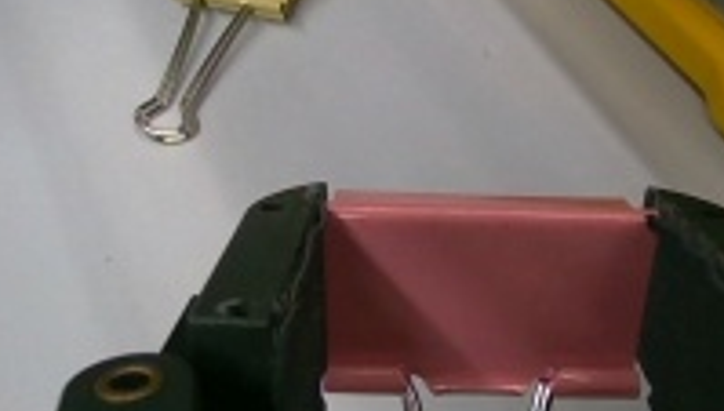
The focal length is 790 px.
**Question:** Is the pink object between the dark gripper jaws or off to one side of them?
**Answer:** Between the jaws

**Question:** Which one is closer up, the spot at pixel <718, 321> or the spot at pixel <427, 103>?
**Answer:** the spot at pixel <718, 321>

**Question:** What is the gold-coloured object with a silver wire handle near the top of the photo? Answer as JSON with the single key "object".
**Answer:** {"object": "binder clip"}

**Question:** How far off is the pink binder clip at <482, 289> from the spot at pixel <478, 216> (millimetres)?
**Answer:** 8 mm

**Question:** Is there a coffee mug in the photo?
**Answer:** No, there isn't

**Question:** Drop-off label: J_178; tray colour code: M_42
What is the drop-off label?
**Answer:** J_178

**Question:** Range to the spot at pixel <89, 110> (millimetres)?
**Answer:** 253 mm

